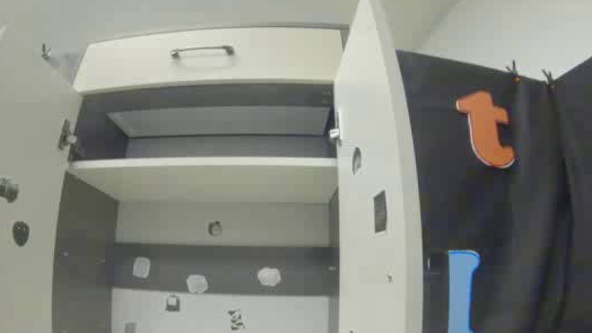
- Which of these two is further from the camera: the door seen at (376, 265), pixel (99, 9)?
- Pixel (99, 9).
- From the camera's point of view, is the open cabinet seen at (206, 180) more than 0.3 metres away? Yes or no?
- Yes.
